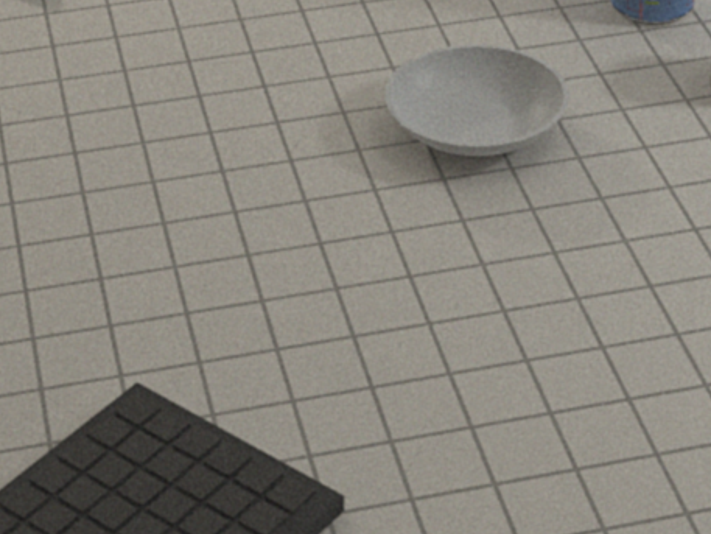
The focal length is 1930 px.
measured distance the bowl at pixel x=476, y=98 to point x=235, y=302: 0.226 m
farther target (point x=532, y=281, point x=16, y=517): point x=532, y=281
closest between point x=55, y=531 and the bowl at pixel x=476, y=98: point x=55, y=531
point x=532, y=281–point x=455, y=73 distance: 0.186 m
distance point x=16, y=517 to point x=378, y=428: 0.179 m
